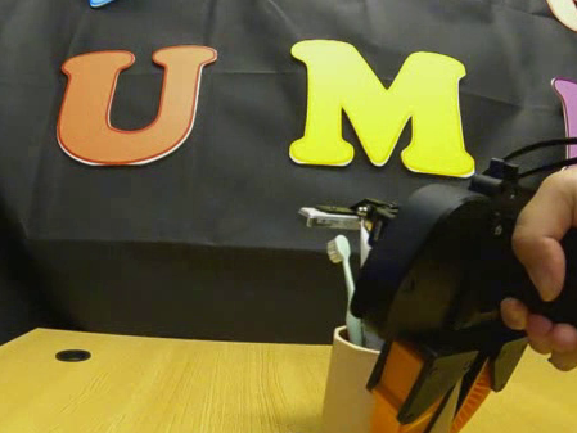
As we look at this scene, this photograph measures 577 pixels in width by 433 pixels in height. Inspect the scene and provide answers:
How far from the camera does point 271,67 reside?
0.717 metres

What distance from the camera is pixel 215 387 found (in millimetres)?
422

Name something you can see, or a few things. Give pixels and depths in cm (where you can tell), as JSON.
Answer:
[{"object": "toothbrush", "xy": [342, 256]}, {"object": "desk", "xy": [152, 406], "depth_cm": 35.1}, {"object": "cup", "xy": [351, 409], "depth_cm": 23.5}]

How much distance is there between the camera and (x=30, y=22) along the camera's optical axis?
2.113ft

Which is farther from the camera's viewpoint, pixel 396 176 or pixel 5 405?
pixel 396 176

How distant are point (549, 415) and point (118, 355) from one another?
0.569 metres

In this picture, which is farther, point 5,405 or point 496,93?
point 496,93

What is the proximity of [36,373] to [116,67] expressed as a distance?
607 millimetres

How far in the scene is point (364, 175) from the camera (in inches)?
27.49

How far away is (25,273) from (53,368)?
27.0 centimetres

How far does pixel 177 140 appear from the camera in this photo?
2.198 feet

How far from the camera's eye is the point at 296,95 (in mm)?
711

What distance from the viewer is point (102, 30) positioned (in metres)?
0.694

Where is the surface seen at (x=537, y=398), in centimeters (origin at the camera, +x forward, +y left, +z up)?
(40.3, -32.6, -23.6)

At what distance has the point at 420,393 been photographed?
17.5 centimetres

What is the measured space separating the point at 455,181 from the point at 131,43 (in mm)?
667

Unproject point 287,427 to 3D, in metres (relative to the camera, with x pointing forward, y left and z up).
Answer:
(0.332, -0.002, -0.218)

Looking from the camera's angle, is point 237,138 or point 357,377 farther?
point 237,138
